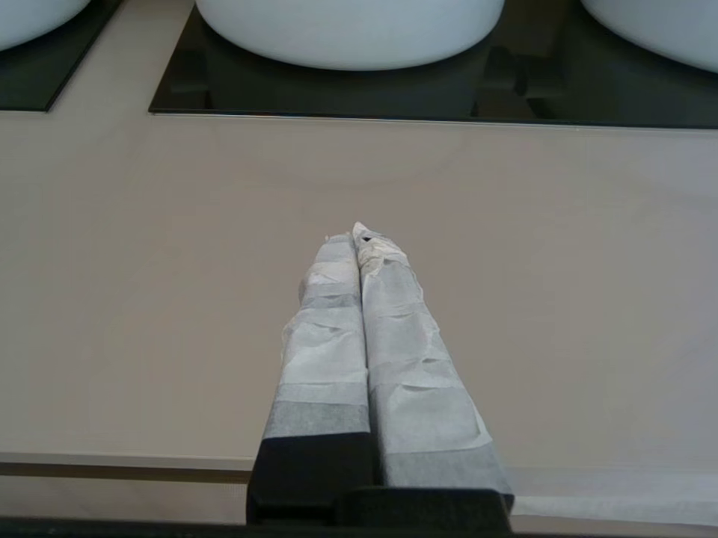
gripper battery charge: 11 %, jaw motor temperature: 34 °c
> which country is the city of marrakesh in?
marrakesh is in morocco.
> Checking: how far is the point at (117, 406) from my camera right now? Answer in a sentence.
In camera coordinates, the point at (117, 406) has a depth of 0.223 metres.
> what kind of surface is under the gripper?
a plain beige countertop
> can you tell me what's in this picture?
a gripper with two fingers wrapped in whitish tape points across a beige counter toward rounded white objects sitting on shiny black panels.
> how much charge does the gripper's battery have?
the gripper's battery is at 11 %.
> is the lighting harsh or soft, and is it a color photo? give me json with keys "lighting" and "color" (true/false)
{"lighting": "soft", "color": true}
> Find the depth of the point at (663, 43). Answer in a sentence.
The camera sees the point at (663, 43) at a depth of 0.424 metres.
